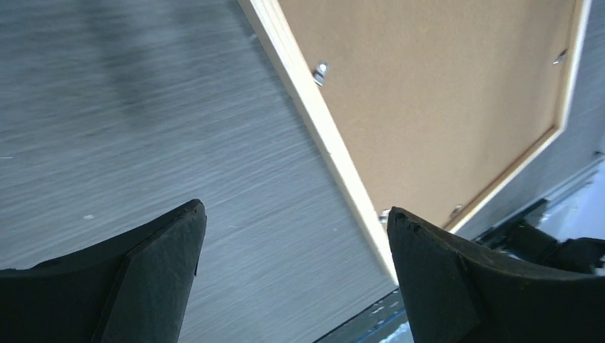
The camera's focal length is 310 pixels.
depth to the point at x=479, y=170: 41.2 centimetres.
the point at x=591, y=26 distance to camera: 39.5 centimetres.
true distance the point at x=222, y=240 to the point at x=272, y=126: 10.2 centimetres.
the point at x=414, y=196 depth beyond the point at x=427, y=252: 25.5 centimetres.
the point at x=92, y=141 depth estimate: 17.2 centimetres.
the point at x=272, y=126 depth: 22.6 centimetres.
